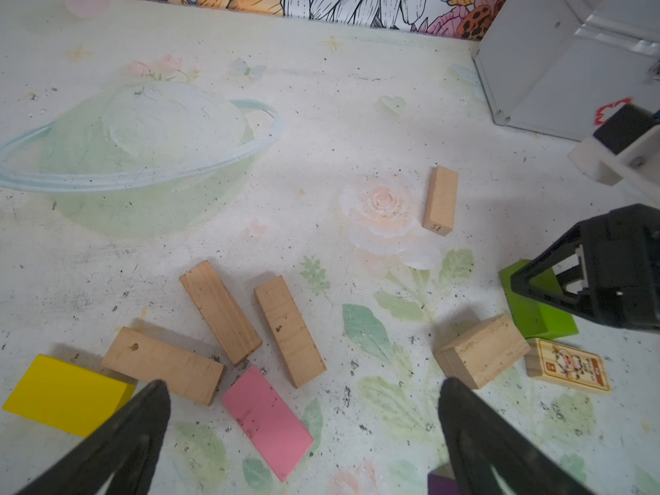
Up or down in image to aim the jaws at the pink block at pixel <267, 422>	Down
fingertips to the printed tile	26.1 centimetres
claw tip to the yellow block at pixel <65, 396> distance	17.0 centimetres
distance from fingertips to the short tan block at pixel <481, 349>	17.8 centimetres
end effector approach offset of the pink block at pixel <267, 422>	5.0 centimetres
the pink block at pixel <267, 422> horizontal offset from tool tip	Left by 2.4 centimetres
